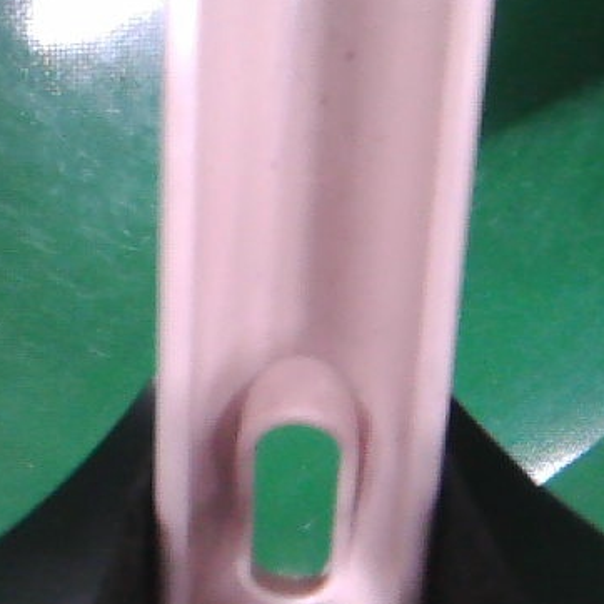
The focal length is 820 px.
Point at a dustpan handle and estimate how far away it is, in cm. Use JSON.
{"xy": [319, 189], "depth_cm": 11.2}
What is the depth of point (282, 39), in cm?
11.1
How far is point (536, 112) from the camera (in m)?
0.168
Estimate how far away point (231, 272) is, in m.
0.105
